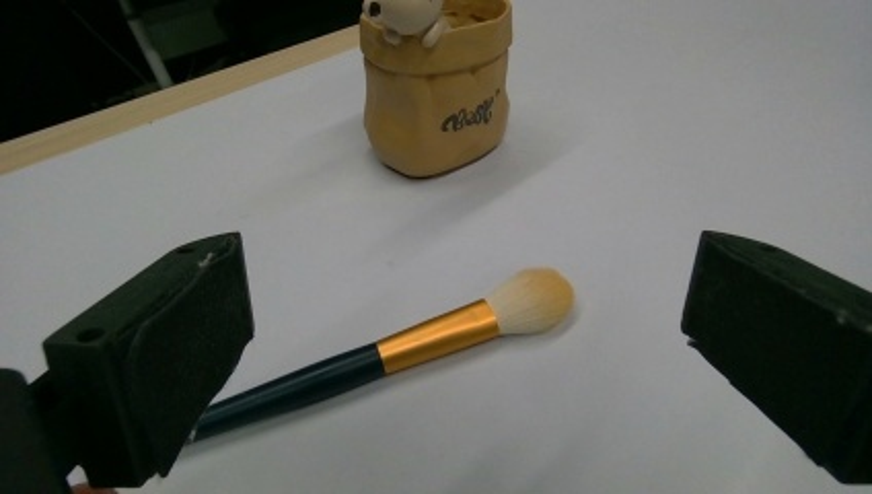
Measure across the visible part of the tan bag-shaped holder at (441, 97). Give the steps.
Actual size ≈ 7.2 cm
Edge pixels: (367, 89), (504, 89)
Size in pixels = 504 - 367 = 137 px
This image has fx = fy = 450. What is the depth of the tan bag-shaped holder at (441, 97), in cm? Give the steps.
Depth = focal length · actual size / size in pixels = 450 · 7.2 / 137 = 23.6 cm
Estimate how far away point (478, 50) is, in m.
0.212
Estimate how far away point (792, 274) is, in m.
0.072
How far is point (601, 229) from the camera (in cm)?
21.2
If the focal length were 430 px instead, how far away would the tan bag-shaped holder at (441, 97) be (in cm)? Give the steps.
Depth = focal length · actual size / size in pixels = 430 · 7.2 / 137 = 22.6 cm
